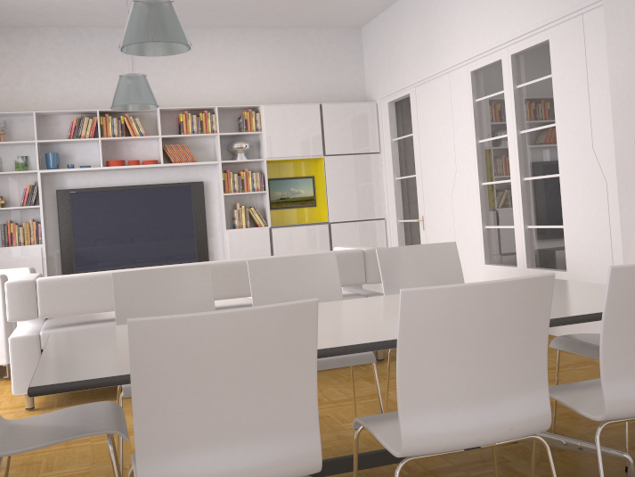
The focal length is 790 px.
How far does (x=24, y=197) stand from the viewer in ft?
29.0

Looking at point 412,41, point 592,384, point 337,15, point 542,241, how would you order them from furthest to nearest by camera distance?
point 337,15 → point 412,41 → point 542,241 → point 592,384

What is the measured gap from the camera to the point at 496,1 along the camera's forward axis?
682cm

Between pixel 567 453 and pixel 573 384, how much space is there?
892 mm

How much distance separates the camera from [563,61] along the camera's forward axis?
5937 millimetres

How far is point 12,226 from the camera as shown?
8794 millimetres

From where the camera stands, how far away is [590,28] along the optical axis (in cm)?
558

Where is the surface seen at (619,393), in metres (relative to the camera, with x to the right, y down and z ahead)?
(0.91, 0.47, 2.36)

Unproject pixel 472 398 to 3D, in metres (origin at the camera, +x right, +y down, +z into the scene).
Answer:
(0.43, 0.45, 2.21)

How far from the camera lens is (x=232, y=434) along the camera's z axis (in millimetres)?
2032

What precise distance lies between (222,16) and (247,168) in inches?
71.0

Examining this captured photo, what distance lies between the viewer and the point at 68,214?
9.09 metres

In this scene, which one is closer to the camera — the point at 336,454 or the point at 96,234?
the point at 336,454

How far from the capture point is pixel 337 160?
9.72 metres

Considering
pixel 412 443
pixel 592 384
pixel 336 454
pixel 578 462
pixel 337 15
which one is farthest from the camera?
pixel 337 15

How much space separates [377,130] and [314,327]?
315 inches

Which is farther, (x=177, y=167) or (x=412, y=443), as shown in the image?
(x=177, y=167)

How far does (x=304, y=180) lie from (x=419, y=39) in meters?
2.41

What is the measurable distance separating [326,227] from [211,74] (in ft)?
7.71

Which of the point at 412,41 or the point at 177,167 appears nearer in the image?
the point at 412,41

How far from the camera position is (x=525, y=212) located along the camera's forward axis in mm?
6726

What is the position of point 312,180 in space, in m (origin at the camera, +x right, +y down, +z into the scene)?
(-0.07, -0.73, 9.94)

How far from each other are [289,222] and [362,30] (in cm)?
268
